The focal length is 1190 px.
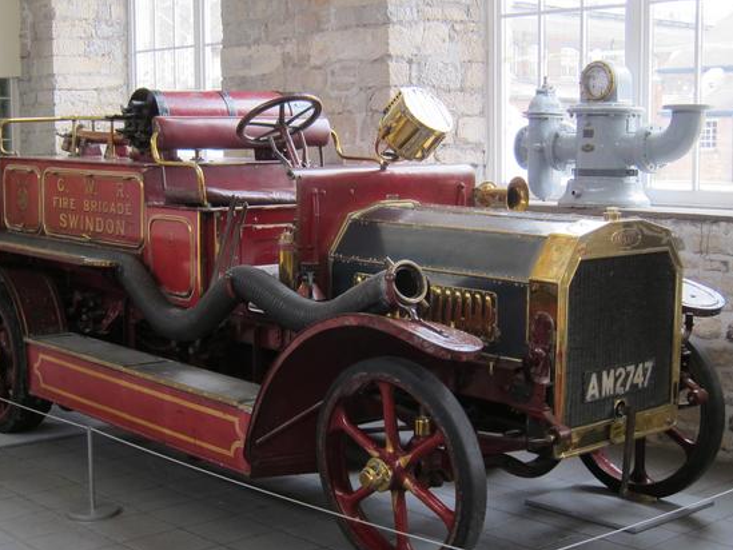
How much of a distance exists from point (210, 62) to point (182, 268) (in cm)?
466

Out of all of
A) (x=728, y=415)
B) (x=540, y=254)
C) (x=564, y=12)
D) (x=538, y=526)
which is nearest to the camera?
(x=540, y=254)

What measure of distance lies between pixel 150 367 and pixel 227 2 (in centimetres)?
378

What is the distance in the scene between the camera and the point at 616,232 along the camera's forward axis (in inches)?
165

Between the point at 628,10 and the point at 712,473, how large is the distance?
251cm

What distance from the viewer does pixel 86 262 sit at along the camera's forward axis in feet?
18.0

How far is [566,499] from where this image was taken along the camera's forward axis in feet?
16.8

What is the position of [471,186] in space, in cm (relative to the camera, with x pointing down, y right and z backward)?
(-39, 47, -530)

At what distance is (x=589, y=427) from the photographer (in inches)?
163

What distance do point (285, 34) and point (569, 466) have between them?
3.49 meters

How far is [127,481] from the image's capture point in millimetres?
5419

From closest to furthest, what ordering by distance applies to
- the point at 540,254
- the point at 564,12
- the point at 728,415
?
the point at 540,254, the point at 728,415, the point at 564,12

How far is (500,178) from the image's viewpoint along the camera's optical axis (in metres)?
7.33

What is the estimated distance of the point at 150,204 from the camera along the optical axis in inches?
212

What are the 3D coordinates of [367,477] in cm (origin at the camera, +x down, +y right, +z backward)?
(69, 0, -407)

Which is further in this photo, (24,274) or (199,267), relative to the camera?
(24,274)

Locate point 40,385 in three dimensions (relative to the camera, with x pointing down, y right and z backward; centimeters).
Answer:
(53, -157, -573)

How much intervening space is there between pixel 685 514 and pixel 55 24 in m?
7.32

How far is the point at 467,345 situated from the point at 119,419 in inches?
75.8

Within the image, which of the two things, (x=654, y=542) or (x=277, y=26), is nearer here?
(x=654, y=542)

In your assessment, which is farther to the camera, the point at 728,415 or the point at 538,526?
the point at 728,415

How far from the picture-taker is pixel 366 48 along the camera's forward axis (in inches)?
279

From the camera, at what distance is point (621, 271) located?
423 cm
